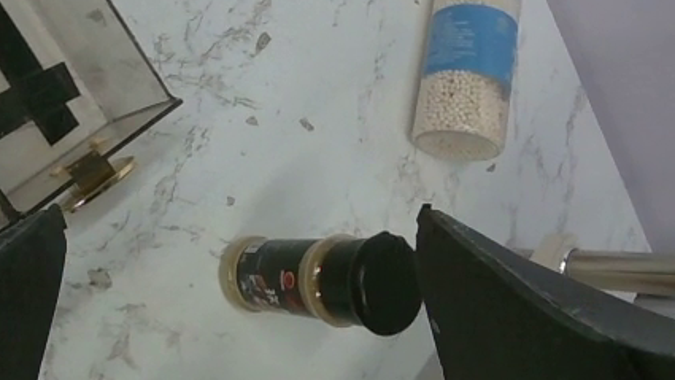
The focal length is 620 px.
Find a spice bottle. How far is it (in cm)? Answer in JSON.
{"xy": [462, 107], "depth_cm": 39.3}
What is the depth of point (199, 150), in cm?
33.1
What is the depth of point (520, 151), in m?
0.507
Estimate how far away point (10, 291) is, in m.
0.116
